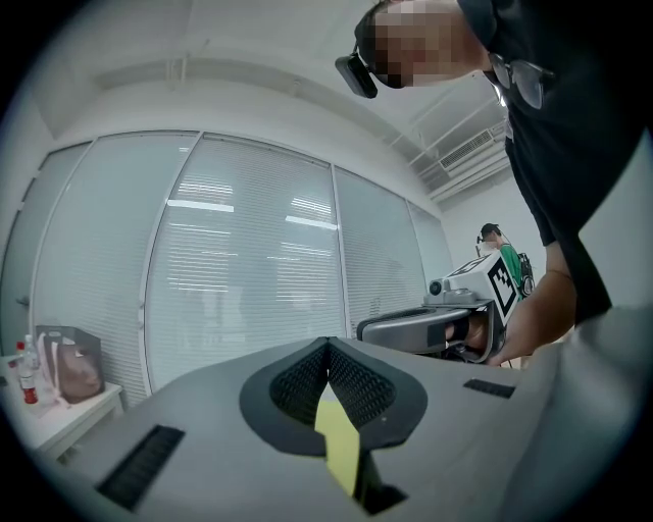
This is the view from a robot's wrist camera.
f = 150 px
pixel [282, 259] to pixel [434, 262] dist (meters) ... 1.83
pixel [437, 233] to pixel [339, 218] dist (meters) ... 1.85
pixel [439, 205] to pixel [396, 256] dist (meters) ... 2.24
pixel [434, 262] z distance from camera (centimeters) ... 172
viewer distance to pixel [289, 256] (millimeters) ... 858
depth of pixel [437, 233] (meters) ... 2.04
